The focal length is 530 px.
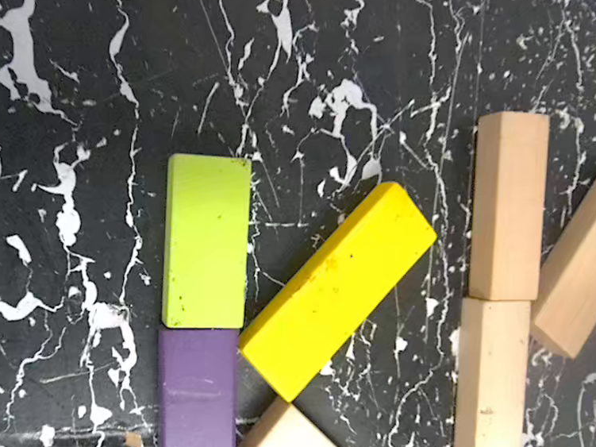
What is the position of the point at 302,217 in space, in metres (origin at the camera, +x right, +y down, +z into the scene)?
(0.000, -0.001, 0.228)

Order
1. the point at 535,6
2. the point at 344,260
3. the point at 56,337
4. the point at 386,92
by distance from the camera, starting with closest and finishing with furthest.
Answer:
the point at 56,337, the point at 344,260, the point at 386,92, the point at 535,6

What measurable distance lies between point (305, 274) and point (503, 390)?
107 millimetres

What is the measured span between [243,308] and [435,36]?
14.0 centimetres

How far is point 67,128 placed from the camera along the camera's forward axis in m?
0.192

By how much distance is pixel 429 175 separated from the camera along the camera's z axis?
0.251 metres

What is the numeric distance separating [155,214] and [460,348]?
0.497ft

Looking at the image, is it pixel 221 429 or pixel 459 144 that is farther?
pixel 459 144

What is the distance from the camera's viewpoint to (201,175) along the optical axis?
197mm

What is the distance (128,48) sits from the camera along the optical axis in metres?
0.201

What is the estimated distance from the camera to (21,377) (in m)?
0.184

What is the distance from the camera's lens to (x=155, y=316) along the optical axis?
0.204m

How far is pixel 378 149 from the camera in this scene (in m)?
0.242

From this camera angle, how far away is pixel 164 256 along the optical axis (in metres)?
0.205

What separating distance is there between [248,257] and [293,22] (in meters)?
0.091

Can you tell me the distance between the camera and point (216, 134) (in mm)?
214

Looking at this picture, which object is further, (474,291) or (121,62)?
(474,291)

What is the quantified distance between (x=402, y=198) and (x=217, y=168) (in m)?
0.078

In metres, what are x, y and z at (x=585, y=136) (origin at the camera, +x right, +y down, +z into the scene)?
(0.133, -0.036, 0.283)

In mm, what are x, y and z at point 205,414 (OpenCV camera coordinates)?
(-36, 69, 195)

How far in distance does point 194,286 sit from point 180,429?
0.169ft

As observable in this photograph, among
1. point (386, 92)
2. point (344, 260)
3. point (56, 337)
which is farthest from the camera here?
point (386, 92)
